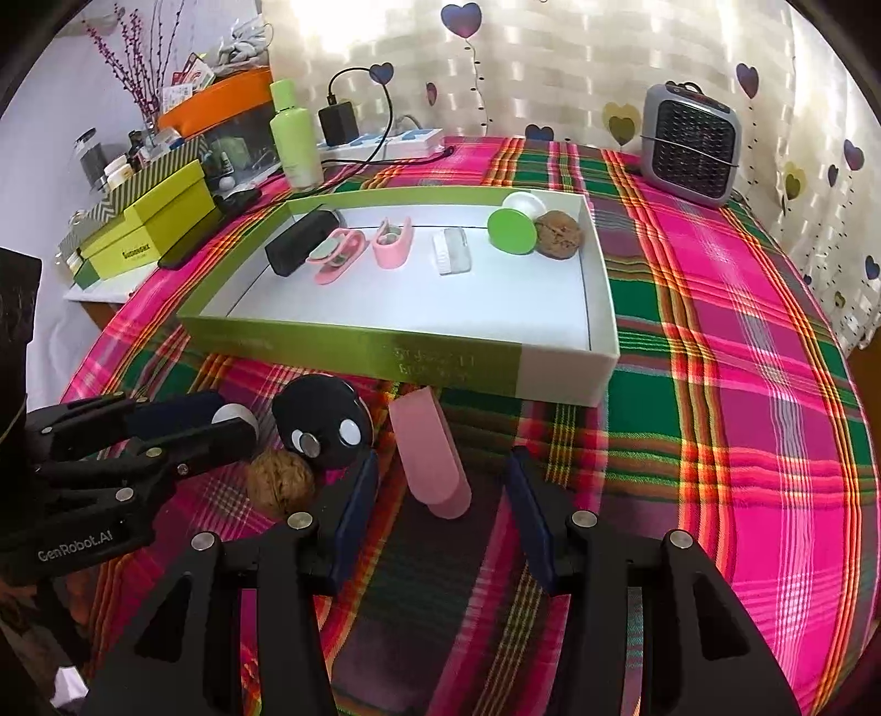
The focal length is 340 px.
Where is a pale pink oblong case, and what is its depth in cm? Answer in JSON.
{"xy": [430, 452], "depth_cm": 11.3}
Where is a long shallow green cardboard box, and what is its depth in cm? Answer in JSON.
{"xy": [358, 347], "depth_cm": 14.3}
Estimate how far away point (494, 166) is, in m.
0.335
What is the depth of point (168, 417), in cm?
12.9
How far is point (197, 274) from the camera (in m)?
0.273
